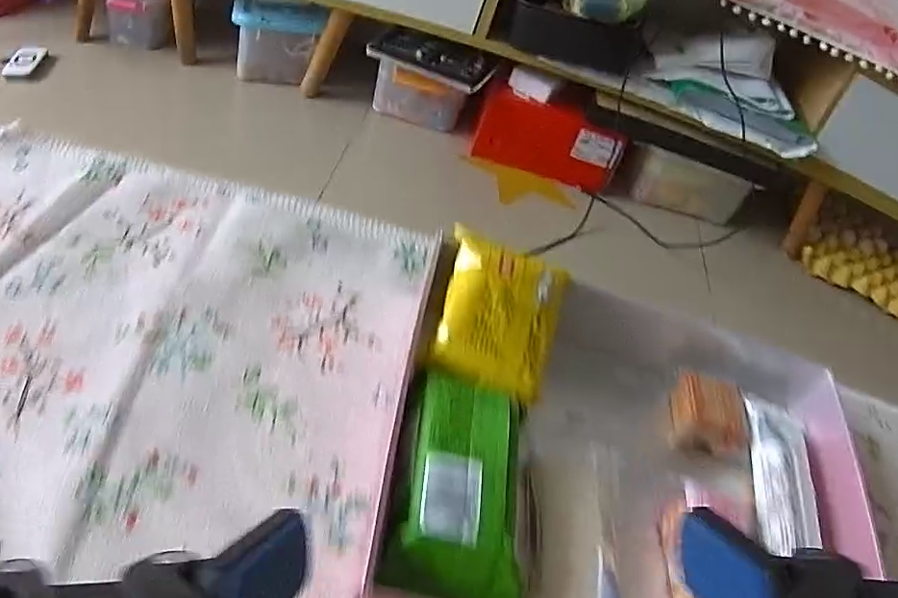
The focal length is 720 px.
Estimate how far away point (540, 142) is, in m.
1.059
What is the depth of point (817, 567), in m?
0.095
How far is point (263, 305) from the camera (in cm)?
34.4
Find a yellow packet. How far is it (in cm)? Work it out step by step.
Pixel: (500, 315)
Opposite edges: (443, 302), (553, 332)
Span in pixels = sqrt((553 - 443)^2 + (332 - 302)^2) = 114 px
True span ≈ 5.4 cm
Depth = focal length * true span / span in pixels = 720 * 5.4 / 114 = 34.1 cm
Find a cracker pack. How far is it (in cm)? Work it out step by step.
Pixel: (707, 411)
Opposite edges: (709, 376), (709, 457)
Span in pixels = 457 - 376 = 81 px
True span ≈ 4.4 cm
Depth = focal length * true span / span in pixels = 720 * 4.4 / 81 = 39.1 cm
